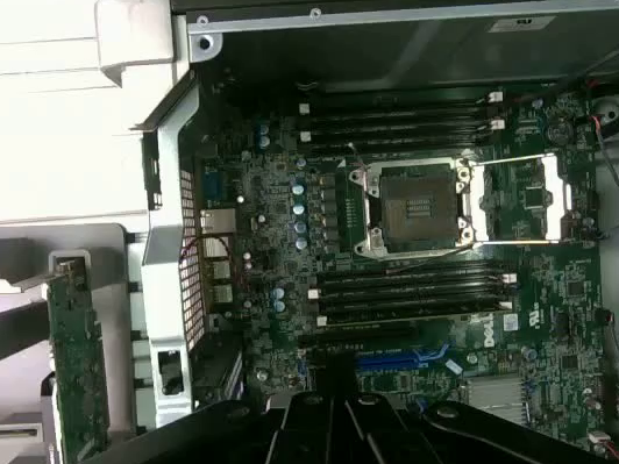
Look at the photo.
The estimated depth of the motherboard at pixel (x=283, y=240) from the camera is 352 millimeters.
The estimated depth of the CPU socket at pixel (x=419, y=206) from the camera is 353 millimeters.
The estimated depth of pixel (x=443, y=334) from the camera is 358 millimeters.
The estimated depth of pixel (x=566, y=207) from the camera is 306 millimeters.
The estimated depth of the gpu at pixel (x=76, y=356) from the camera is 312 millimeters.
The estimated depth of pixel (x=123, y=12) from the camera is 199 millimeters.
